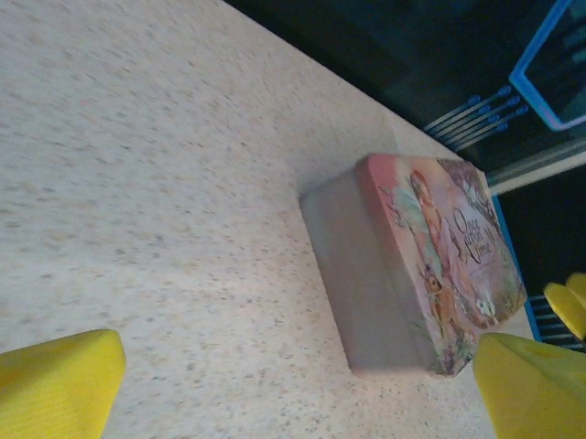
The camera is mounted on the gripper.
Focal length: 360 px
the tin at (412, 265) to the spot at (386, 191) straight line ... 6cm
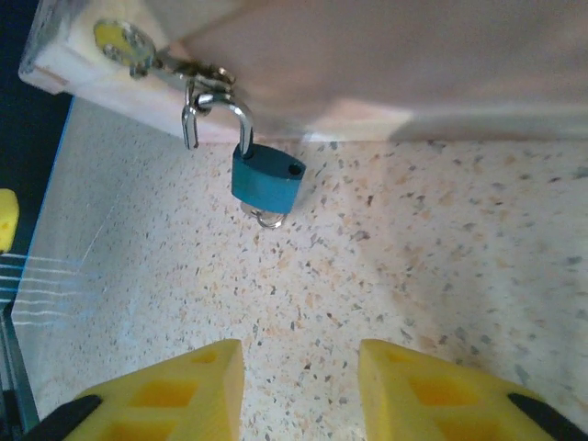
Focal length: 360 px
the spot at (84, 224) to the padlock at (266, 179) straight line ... 30cm
